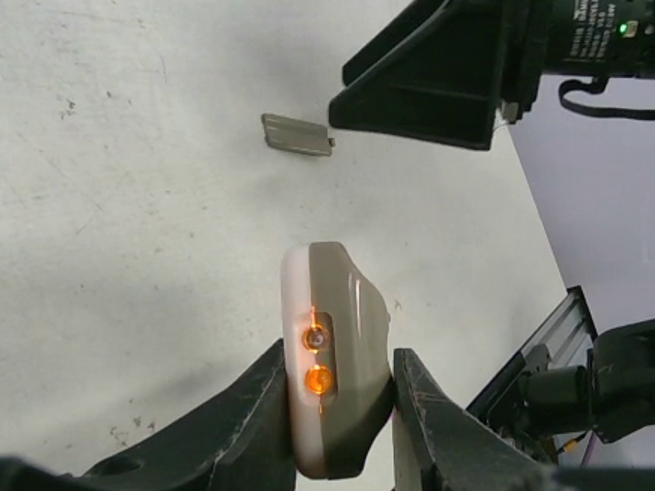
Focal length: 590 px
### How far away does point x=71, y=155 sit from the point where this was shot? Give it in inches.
11.0 in

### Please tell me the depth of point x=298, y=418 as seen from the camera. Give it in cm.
11.6 cm

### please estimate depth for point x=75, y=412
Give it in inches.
9.5 in

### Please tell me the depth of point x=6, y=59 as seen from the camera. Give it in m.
0.271 m

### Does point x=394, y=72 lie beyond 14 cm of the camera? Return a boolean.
True

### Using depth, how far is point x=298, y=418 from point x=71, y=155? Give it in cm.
21.2 cm

